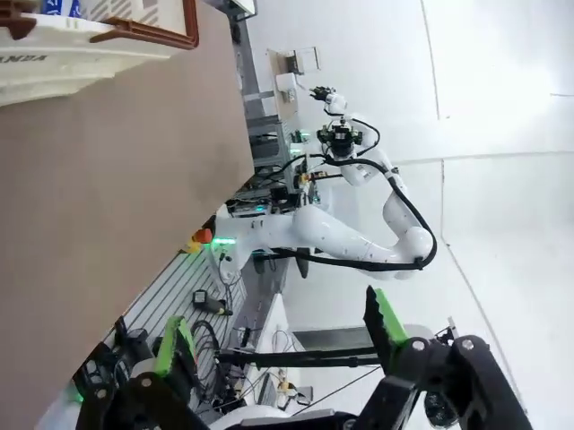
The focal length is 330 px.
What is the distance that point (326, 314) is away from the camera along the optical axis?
3.52 meters

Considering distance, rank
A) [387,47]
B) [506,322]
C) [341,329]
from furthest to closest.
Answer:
[387,47]
[506,322]
[341,329]

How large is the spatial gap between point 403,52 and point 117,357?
13.664 ft

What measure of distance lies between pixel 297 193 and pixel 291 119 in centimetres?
68.4

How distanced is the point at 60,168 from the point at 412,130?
4140 millimetres

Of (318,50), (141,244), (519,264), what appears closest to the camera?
(141,244)

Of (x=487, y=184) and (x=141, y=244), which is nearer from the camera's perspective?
(x=141, y=244)

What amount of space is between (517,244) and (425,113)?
2.10 meters

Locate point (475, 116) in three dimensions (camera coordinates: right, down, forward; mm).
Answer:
(2377, -1321, 3486)

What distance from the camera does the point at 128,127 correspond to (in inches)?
19.27

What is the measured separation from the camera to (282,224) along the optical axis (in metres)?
1.04

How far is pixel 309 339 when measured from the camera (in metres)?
1.14

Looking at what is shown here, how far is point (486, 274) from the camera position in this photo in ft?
10.56

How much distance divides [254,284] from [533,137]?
4.02 m

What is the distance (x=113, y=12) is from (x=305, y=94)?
12.709 feet

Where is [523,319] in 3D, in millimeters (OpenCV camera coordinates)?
(2260, 947, 2436)

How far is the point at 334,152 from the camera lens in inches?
44.42

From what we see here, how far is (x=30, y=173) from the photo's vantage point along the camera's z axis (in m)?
0.29

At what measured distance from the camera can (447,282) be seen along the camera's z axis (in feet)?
10.98

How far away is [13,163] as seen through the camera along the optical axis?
26.8cm

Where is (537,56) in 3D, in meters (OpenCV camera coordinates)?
(3.155, -2.066, 2.831)

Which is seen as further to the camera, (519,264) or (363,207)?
(363,207)
